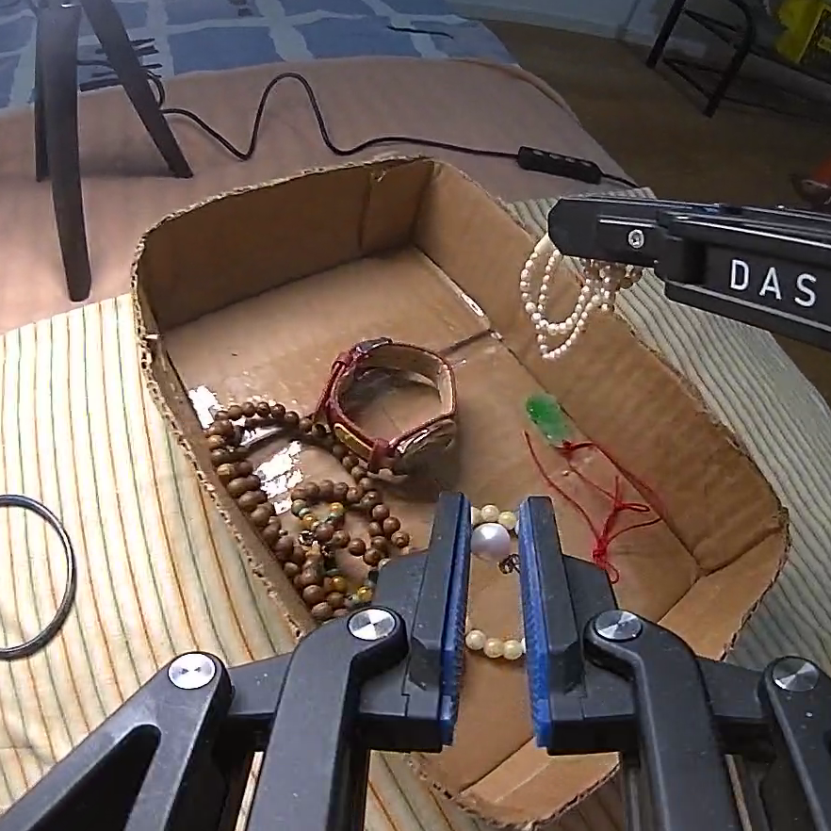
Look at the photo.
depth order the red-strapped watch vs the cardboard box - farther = the cardboard box
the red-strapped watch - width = 0.06 metres
